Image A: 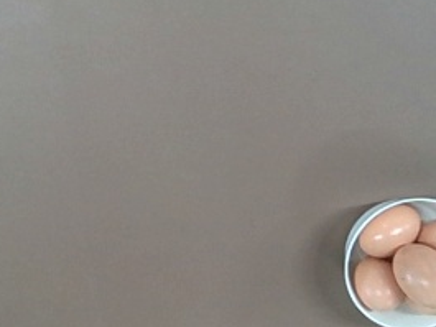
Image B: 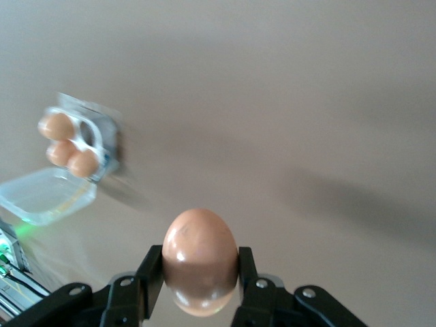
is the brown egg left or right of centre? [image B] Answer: left
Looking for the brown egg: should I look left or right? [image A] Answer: right
